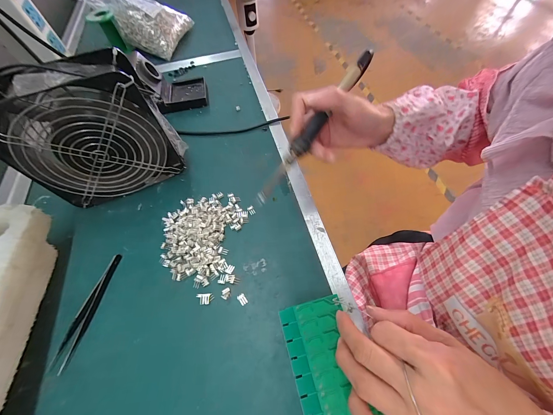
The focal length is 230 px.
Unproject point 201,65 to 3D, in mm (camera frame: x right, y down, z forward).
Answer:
(-155, -292, 479)

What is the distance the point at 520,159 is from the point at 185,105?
1.452 ft

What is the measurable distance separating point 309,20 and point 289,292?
2.785 metres

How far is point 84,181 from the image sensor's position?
0.919 feet

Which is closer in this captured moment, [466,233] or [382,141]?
[466,233]

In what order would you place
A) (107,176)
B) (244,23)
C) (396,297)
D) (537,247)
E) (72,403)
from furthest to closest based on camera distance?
1. (244,23)
2. (396,297)
3. (107,176)
4. (72,403)
5. (537,247)

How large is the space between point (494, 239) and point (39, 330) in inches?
17.54

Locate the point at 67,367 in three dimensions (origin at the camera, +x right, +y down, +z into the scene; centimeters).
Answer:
(-20.2, 15.5, 22.4)

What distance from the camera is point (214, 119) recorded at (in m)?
0.391

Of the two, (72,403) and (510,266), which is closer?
(510,266)

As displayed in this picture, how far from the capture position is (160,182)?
0.333 meters

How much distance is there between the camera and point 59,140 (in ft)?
0.767

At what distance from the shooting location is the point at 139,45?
48.0cm

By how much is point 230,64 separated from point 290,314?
48.1 cm

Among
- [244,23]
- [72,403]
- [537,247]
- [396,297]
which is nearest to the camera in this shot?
[537,247]

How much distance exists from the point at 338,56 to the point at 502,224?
6.813ft

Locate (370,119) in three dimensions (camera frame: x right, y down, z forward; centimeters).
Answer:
(11.0, -10.2, 27.1)

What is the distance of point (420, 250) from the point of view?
0.360 meters

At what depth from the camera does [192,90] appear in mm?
427

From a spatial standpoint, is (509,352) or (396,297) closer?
(509,352)

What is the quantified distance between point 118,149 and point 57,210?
0.148 metres

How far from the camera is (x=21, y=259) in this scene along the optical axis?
8.73 inches

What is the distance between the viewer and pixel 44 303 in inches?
10.01
